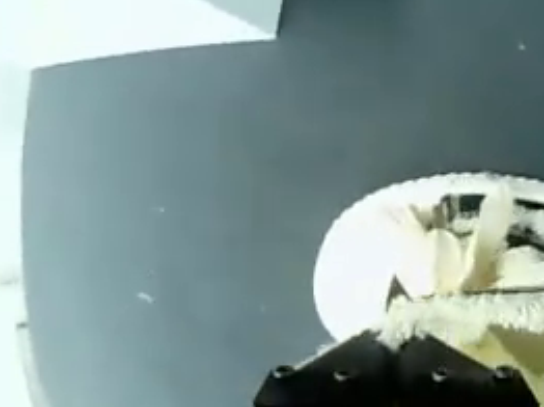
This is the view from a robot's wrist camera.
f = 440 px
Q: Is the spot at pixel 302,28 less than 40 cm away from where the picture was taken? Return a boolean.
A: True
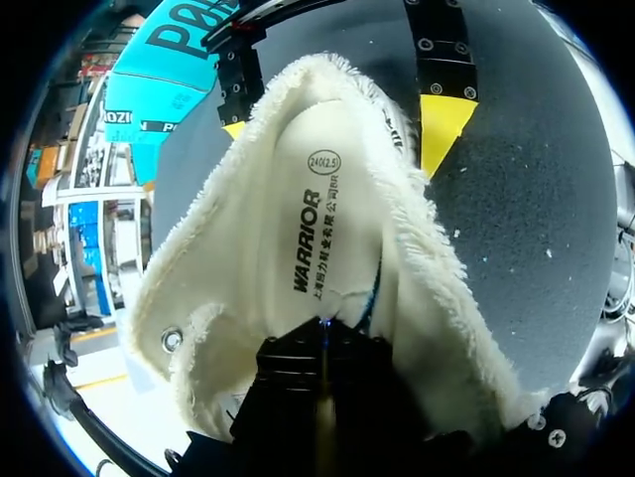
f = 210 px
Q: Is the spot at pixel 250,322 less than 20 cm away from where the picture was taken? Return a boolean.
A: True
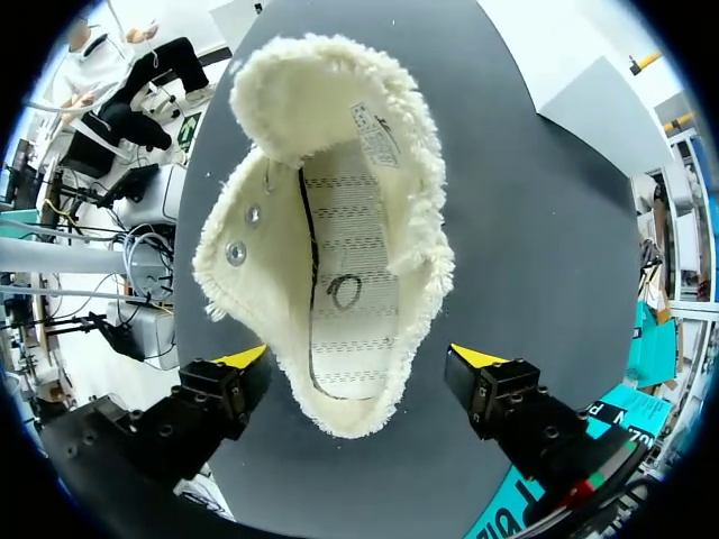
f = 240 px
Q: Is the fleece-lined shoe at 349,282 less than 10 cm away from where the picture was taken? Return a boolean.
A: False
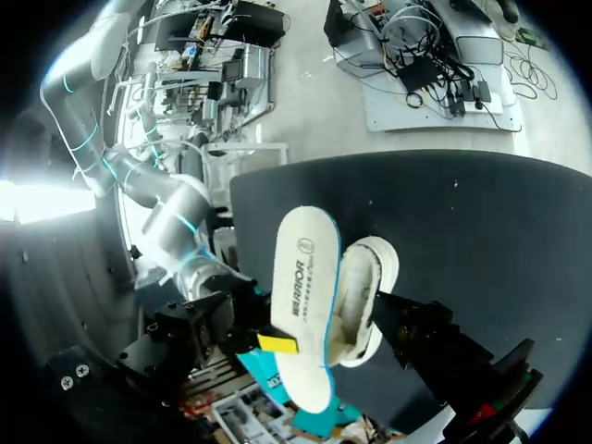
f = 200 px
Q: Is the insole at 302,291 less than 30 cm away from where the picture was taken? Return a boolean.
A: True
